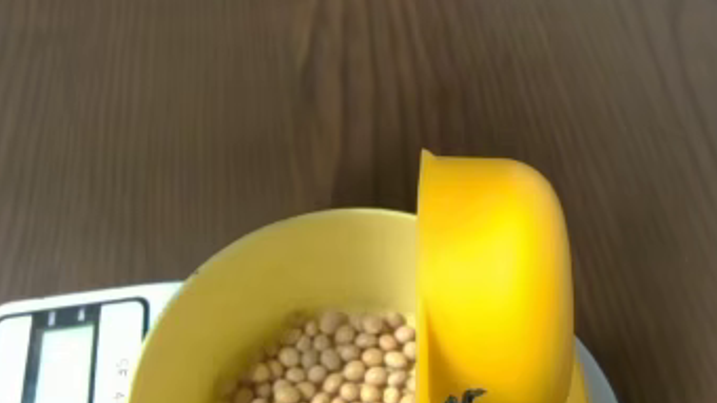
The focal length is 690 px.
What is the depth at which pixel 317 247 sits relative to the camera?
21.0 cm

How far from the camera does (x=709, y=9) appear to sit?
0.407m

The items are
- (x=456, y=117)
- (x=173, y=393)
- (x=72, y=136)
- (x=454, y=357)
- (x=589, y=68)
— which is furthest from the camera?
(x=589, y=68)

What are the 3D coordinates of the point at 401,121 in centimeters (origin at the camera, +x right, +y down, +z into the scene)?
(2.2, -3.9, 33.8)

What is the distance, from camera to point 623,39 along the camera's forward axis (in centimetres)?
38.6

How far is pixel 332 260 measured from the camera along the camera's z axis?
21.5 centimetres

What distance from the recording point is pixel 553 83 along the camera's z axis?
1.182 feet

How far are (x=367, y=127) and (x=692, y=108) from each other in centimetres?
17.7

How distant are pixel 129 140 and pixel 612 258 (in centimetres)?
22.5

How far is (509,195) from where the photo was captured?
0.131m

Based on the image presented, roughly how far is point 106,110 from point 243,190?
79 millimetres

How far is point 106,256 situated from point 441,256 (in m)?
0.201

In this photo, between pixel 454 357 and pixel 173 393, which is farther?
pixel 173 393

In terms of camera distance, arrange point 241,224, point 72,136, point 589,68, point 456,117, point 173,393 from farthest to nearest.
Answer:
point 589,68 → point 456,117 → point 72,136 → point 241,224 → point 173,393

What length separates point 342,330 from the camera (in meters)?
0.225

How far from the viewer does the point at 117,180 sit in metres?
0.307

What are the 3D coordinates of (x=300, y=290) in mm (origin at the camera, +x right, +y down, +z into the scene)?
(-18, 28, 219)

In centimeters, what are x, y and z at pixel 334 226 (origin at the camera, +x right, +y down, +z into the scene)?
(-0.7, 0.8, 20.6)

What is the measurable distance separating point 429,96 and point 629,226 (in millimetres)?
118

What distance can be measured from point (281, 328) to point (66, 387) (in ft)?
0.257

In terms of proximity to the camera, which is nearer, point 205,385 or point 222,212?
point 205,385

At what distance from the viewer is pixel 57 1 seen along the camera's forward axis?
1.210 feet

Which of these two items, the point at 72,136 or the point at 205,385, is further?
the point at 72,136
